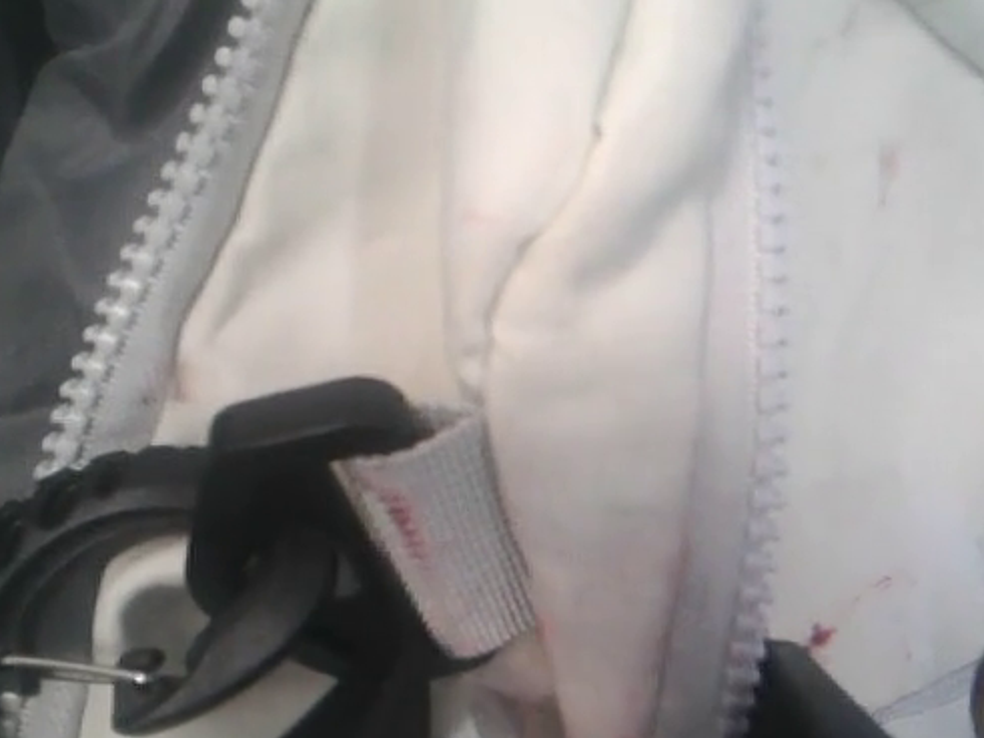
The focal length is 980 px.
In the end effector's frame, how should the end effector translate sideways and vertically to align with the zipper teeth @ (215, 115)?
It's 1.6 inches to the left and 2.6 inches up in the gripper's frame.
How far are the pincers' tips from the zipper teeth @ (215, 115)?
3.1 inches, roughly.
